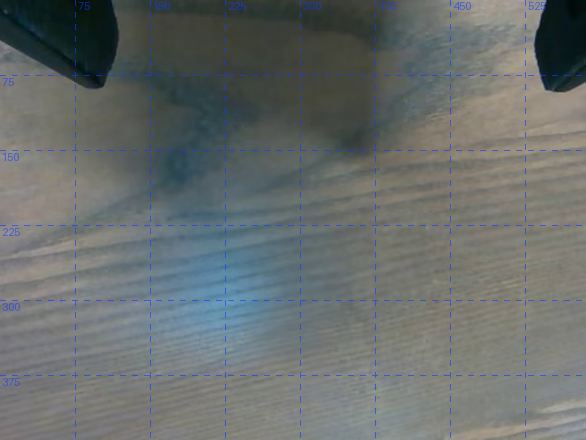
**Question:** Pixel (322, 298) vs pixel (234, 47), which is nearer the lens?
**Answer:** pixel (234, 47)

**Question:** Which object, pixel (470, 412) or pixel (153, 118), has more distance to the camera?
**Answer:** pixel (470, 412)

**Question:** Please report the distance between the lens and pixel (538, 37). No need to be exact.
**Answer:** 0.10 m

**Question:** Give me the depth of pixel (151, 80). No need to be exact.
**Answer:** 0.17 m

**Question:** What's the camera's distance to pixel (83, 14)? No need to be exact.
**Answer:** 0.09 m

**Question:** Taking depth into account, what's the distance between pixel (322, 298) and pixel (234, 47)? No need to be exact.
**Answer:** 0.12 m

